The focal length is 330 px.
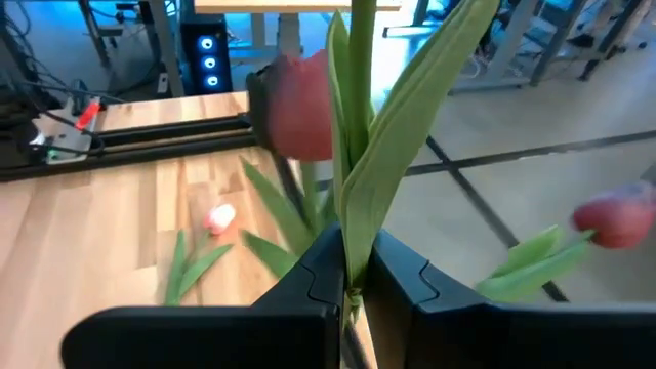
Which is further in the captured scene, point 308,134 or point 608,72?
point 608,72

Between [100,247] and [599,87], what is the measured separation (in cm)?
358.8

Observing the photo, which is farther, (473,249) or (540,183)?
(540,183)

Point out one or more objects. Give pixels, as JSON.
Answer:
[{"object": "green stem", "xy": [358, 163]}]

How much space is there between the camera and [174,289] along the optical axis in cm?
38.8

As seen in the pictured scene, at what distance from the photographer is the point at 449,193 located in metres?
1.743

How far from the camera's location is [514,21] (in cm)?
233.6

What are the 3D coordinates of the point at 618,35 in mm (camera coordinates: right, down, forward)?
(2285, -1136, 2566)

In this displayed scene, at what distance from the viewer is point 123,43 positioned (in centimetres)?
245.7

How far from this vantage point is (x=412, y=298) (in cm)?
6.2

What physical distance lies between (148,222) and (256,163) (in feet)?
0.609

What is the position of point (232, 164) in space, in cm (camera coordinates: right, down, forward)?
(-15.5, -2.8, 55.3)

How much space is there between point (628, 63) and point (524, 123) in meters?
1.872

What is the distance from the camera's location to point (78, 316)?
0.362 meters

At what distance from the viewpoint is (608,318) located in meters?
0.035

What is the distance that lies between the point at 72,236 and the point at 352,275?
0.485m

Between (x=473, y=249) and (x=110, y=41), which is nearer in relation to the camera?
(x=473, y=249)

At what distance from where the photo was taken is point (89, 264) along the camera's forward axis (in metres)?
0.405
